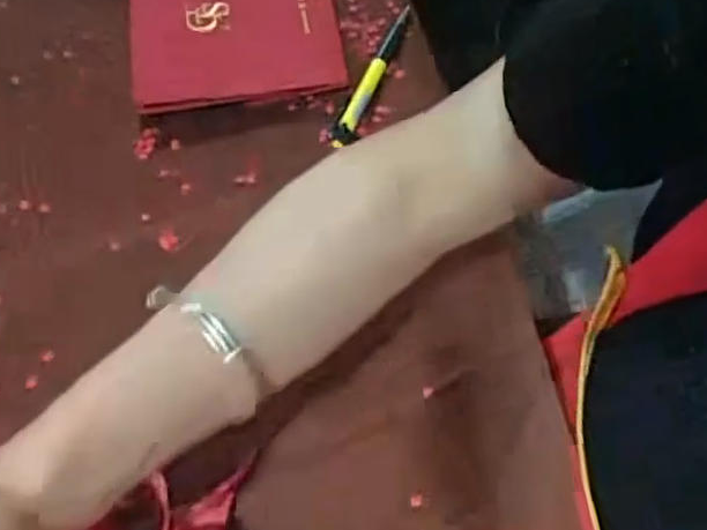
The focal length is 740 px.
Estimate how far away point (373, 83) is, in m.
0.494
